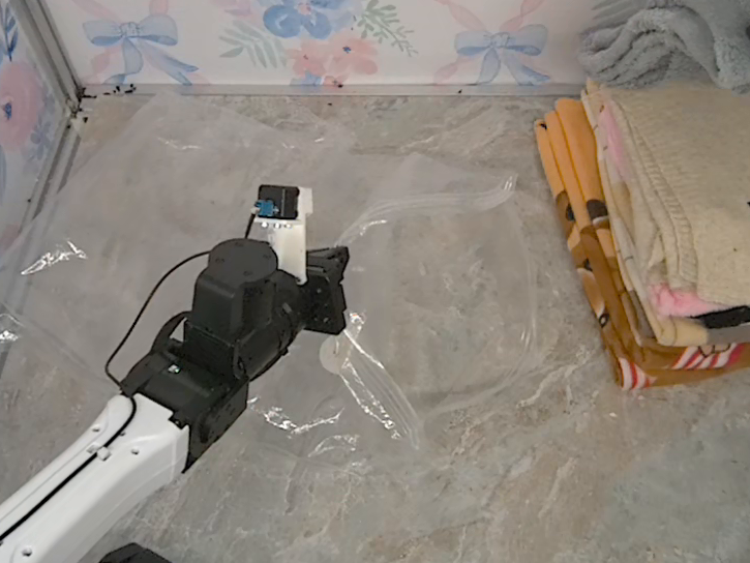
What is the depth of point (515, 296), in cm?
100.5
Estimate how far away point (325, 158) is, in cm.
115.3
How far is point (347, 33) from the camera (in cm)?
119.6
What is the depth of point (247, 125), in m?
1.19
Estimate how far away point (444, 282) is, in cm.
102.0
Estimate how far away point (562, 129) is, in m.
1.13
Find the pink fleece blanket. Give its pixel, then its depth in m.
(638, 246), 0.876 m
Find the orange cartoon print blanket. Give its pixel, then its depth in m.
(595, 256), 1.004 m
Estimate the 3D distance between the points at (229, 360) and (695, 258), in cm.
51.6
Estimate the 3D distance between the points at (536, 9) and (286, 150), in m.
0.43
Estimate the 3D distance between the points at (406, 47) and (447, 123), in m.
0.14
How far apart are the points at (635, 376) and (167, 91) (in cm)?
82.5
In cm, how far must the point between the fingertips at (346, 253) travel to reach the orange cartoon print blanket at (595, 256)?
36.2
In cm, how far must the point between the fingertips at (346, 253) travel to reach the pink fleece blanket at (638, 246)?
33.3
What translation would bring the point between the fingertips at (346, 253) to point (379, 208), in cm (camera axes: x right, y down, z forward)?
3.5, -4.7, 0.8
